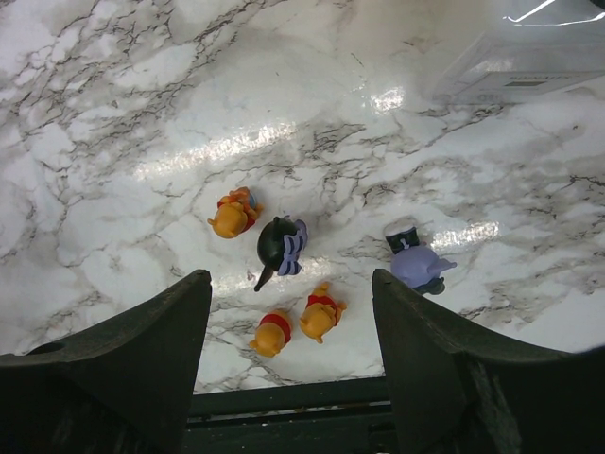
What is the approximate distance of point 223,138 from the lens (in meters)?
0.300

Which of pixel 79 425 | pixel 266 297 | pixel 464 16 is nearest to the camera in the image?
pixel 79 425

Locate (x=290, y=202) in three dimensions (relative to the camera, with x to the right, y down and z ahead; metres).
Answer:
(-0.012, -0.021, 0.301)

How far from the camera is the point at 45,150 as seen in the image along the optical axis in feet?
1.082

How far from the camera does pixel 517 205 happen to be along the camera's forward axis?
0.272m

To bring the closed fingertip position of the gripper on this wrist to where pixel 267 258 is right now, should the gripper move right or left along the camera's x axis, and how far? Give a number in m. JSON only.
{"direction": "left", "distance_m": 0.020}

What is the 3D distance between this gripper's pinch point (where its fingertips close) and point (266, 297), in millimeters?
180

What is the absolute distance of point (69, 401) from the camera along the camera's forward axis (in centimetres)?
6.0

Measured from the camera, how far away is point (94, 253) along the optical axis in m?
0.344

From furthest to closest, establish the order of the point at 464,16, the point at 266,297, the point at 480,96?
the point at 266,297, the point at 464,16, the point at 480,96

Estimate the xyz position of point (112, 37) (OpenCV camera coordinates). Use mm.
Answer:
(-157, -156, 298)

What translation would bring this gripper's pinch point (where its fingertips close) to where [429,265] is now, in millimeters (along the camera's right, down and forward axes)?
(93, 6, 109)

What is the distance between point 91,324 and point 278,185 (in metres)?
0.236

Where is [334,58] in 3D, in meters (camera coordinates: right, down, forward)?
(0.021, -0.126, 0.273)

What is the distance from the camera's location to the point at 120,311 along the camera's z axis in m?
0.352

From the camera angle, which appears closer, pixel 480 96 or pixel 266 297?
pixel 480 96

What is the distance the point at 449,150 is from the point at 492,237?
0.242 feet

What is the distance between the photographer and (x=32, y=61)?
1.030ft

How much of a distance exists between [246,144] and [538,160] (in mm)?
218

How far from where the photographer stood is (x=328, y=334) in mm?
320

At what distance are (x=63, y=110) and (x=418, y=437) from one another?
36.4 cm

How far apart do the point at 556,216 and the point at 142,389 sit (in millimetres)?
292

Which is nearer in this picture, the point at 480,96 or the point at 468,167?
the point at 480,96

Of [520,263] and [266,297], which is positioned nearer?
[520,263]

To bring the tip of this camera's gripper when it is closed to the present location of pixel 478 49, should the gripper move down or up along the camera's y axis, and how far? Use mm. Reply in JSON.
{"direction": "up", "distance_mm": 84}

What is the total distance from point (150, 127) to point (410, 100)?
8.25 inches

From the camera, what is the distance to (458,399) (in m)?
0.064
